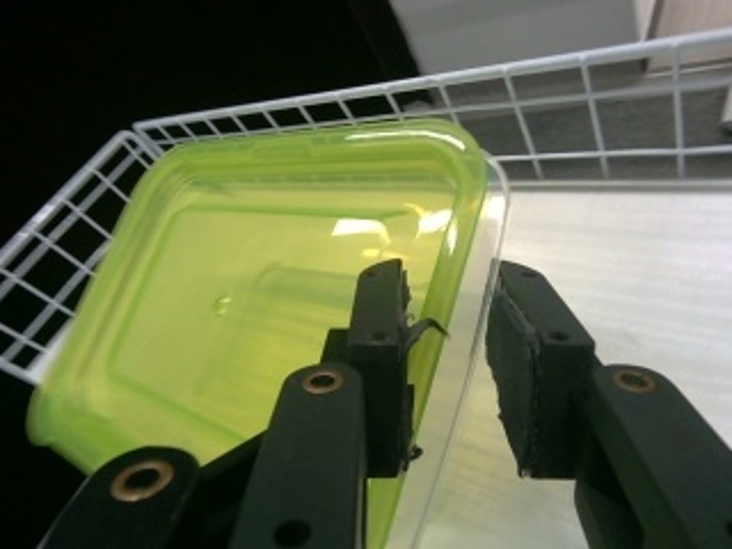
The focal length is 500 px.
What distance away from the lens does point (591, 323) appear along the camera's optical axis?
14.7 centimetres

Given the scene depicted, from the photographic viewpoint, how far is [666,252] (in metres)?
0.15

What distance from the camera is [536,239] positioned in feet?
0.58

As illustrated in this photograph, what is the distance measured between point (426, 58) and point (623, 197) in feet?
5.87

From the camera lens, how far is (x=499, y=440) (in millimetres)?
138

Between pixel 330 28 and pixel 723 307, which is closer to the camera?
pixel 723 307

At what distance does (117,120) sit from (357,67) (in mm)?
560

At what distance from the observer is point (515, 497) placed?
0.13 m

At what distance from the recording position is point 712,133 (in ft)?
3.83

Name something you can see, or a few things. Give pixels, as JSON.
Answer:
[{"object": "wire rack", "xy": [58, 218]}, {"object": "yellow-green clear plastic container", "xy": [264, 309]}]

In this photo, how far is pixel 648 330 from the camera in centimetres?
13.7

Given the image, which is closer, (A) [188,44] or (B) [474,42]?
(A) [188,44]

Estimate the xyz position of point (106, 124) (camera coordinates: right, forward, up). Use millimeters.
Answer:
(-546, 1091, 317)

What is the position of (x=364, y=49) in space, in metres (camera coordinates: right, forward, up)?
(-0.001, 1.189, 0.539)

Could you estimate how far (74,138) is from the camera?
41.51 inches

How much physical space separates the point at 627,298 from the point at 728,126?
1315 millimetres

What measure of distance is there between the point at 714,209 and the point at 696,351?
5.2cm

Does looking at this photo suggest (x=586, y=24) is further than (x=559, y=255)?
Yes
